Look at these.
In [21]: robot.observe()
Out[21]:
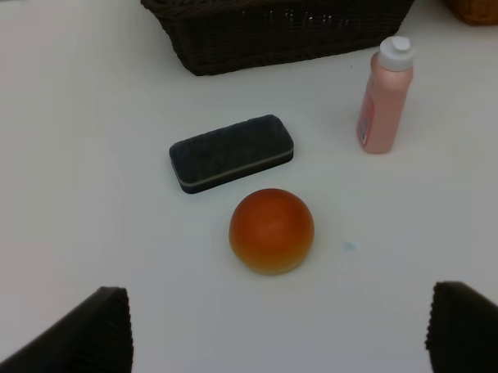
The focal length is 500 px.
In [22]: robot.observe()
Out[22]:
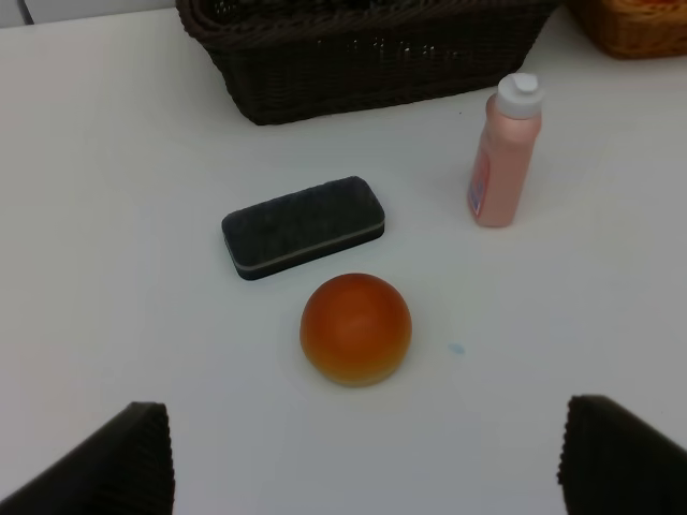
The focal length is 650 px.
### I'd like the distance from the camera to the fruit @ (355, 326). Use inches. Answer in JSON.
{"answer_in": 14.8}

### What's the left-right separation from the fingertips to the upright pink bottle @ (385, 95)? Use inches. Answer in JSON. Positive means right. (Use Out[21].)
{"right_in": 3.9}

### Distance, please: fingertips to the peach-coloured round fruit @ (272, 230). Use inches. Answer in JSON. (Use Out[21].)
{"answer_in": 10.0}

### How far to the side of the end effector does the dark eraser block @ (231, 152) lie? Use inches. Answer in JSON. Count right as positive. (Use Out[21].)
{"right_in": -1.3}

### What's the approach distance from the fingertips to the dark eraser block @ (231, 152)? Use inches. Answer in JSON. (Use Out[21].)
{"answer_in": 12.9}

